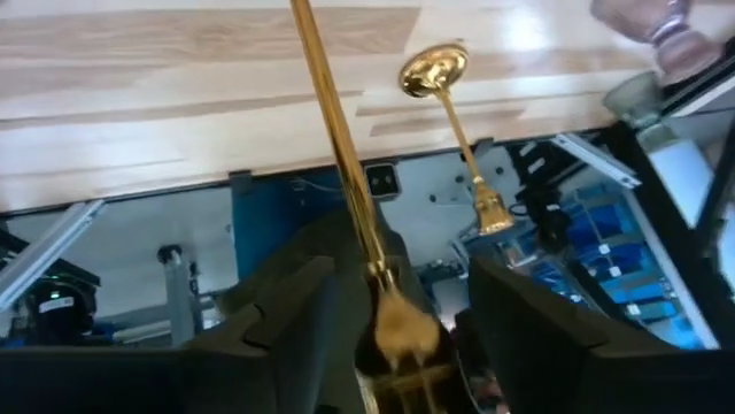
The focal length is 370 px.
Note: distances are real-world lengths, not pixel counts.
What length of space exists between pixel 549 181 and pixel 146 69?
0.821 m

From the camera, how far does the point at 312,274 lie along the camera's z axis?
9.1 centimetres

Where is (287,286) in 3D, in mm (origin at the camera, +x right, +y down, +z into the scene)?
(-18, 17, 83)

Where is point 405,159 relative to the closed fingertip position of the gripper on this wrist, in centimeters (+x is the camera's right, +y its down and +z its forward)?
(4.3, -9.6, 44.9)

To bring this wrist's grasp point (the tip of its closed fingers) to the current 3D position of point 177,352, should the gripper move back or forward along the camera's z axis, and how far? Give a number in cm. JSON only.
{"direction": "back", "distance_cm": 7.4}

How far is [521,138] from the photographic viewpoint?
2.074 feet

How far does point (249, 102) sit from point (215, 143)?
67 mm

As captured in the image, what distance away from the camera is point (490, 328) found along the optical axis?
0.091 meters

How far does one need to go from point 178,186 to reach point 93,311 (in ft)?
1.123

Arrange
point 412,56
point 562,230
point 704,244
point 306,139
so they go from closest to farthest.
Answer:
point 412,56
point 306,139
point 704,244
point 562,230

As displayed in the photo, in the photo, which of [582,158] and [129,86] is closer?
[129,86]

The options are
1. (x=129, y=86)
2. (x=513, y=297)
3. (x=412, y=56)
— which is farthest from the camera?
(x=412, y=56)

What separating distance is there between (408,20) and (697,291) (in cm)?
59.9

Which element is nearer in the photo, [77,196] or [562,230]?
[77,196]

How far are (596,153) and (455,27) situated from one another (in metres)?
0.468

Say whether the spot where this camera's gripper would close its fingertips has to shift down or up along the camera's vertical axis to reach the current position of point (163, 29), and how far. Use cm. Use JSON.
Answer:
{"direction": "up", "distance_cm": 13.7}

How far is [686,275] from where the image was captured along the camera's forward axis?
57.1cm

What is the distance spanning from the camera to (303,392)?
0.075 m

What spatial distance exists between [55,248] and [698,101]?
90.3 centimetres

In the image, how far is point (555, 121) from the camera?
605 millimetres

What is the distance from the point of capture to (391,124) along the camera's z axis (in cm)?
45.0

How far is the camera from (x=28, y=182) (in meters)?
0.327

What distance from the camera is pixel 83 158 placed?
0.322m

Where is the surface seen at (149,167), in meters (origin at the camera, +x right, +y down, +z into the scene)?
(-0.219, -0.043, 0.368)

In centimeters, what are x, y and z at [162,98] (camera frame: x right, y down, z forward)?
(-16.4, -8.9, 29.1)

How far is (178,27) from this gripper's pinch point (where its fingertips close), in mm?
234

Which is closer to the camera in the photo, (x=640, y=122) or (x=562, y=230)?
(x=640, y=122)
